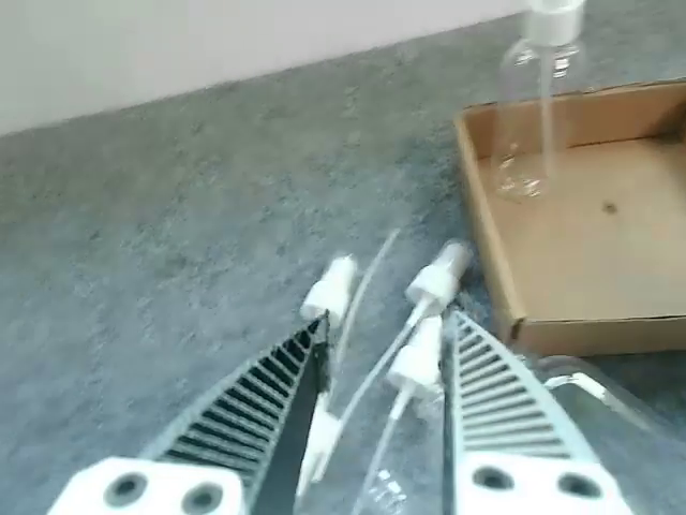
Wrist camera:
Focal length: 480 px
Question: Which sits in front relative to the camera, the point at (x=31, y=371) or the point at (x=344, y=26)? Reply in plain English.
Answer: Of the point at (x=31, y=371) and the point at (x=344, y=26), the one in front from the camera's view is the point at (x=31, y=371).

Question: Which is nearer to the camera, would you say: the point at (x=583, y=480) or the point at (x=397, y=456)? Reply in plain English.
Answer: Checking the point at (x=583, y=480) against the point at (x=397, y=456), the one with less depth is the point at (x=583, y=480).

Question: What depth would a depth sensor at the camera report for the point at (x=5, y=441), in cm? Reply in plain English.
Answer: The point at (x=5, y=441) has a depth from the camera of 25.5cm.

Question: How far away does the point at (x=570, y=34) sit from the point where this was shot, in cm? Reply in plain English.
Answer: The estimated depth of the point at (x=570, y=34) from the camera is 22.4cm.

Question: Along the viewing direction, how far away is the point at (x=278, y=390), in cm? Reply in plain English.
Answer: The z-distance from the camera to the point at (x=278, y=390) is 10.6cm.

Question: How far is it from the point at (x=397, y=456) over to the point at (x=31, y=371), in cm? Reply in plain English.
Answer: The actual distance between the point at (x=397, y=456) and the point at (x=31, y=371) is close to 21.2cm.

